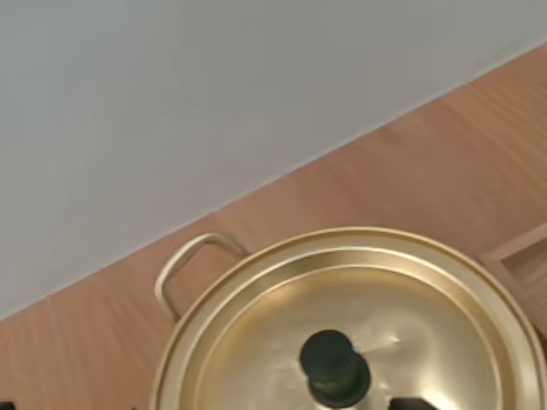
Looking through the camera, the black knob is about 25.5 cm away.
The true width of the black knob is 2.5 cm.
